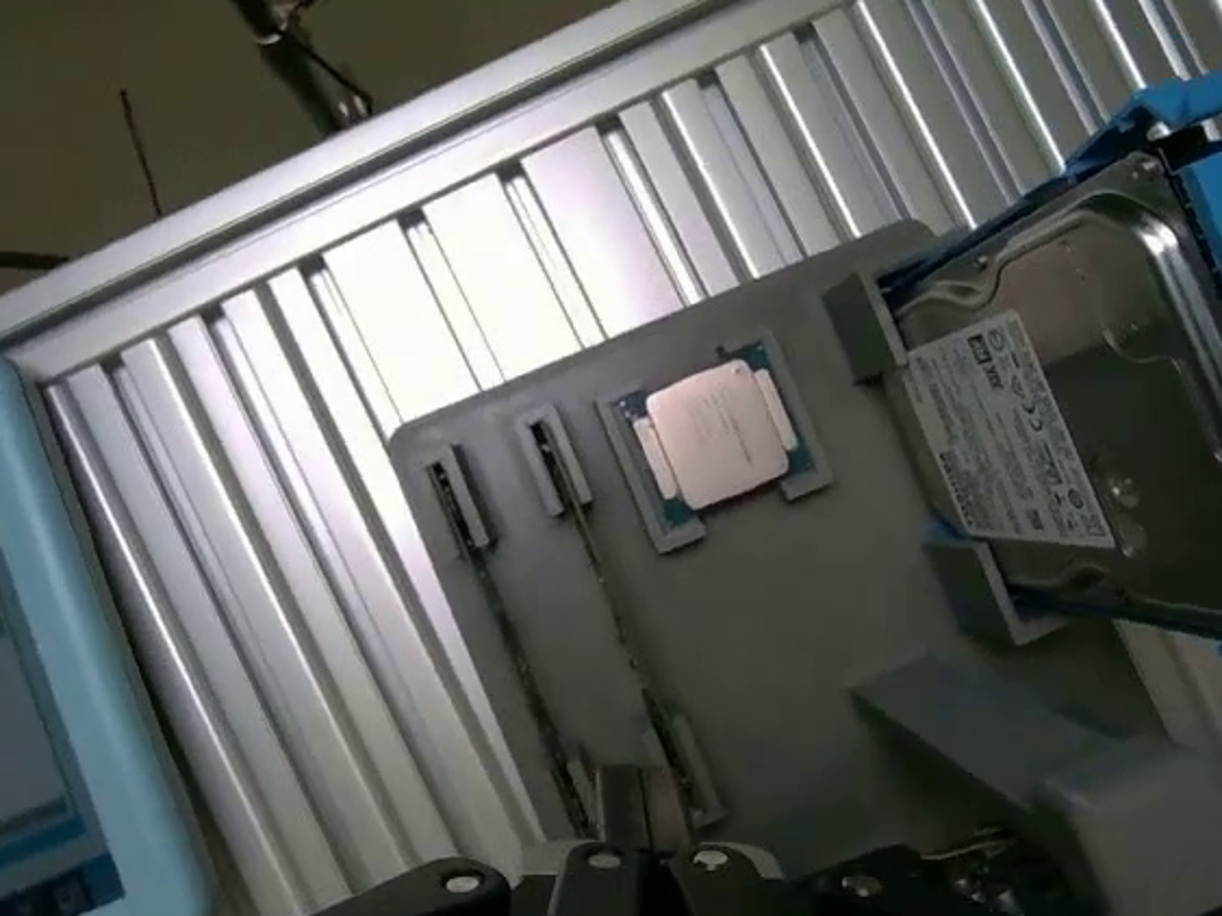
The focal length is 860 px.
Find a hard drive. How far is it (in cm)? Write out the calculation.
Location: (1077, 396)
Opposite edges: (1007, 227), (1167, 626)
Apparent span = √((1167 − 1007)² + (626 − 227)²) = 430 px
Actual span ≈ 10.0 cm
Depth = focal length × actual span ÷ apparent span = 860 × 10.0 ÷ 430 = 20.0 cm
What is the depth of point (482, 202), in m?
0.31
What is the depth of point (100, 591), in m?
0.28
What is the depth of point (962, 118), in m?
0.31
